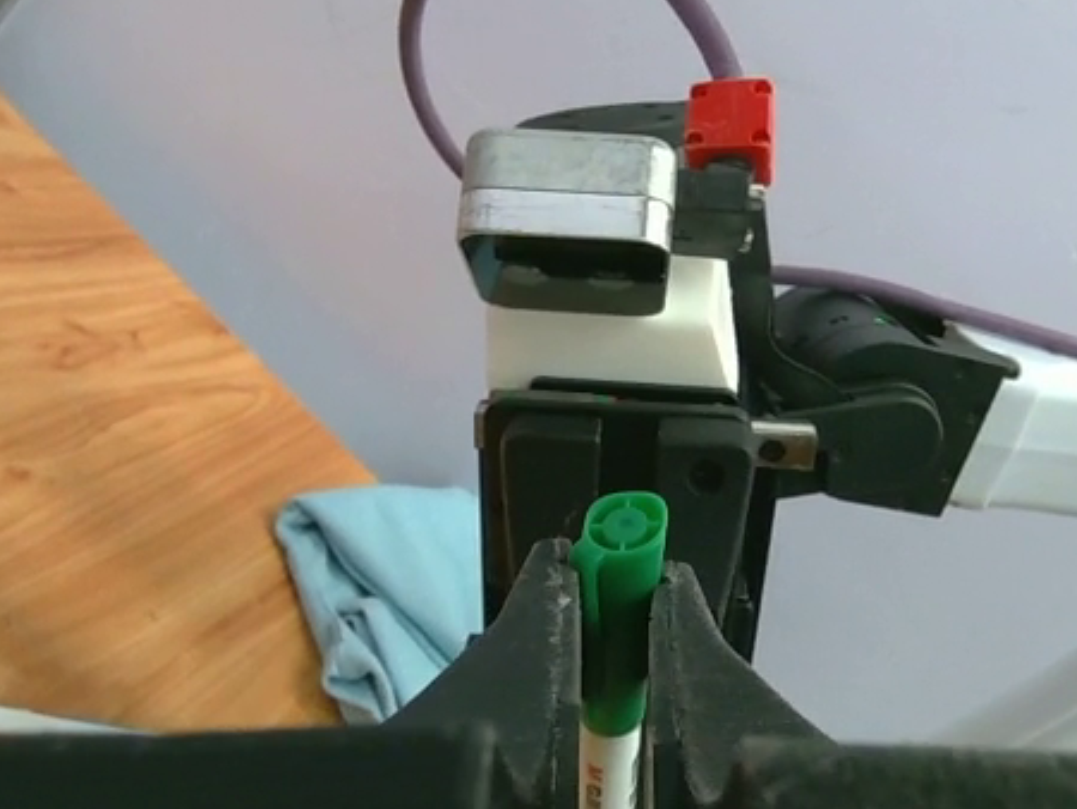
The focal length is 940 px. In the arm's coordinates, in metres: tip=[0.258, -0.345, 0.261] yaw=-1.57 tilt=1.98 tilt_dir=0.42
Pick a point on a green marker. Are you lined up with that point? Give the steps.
Green marker: pixel (621, 551)
Where the gripper would land if lowered vertically: below the picture
Error right in the picture: about -0.009 m
Error up in the picture: about -0.023 m, ignoring height (the point only appears above the landing spot because of the viewpoint)
Picture right, in the arm's axes = (cos(yaw), sin(yaw)) = (cos(-1.57), sin(-1.57)) = (0.001, -1.000)
Picture up, in the arm's axes = (-sin(yaw), cos(yaw)) = (1.000, 0.001)
Move = error right * picture right + error up * picture up = -0.009 * (0.001, -1.000) + (-0.023) * (1.000, 0.001) = (-0.023, 0.009) m
New position = tip + move = (0.258, -0.345) + (-0.023, 0.009) = (0.235, -0.336) m
Distance to move = sqrt((-0.023)^2 + 0.009^2) = 0.025 m
Lined up (within 0.02 m)? 0.025 >= 0.02, so no
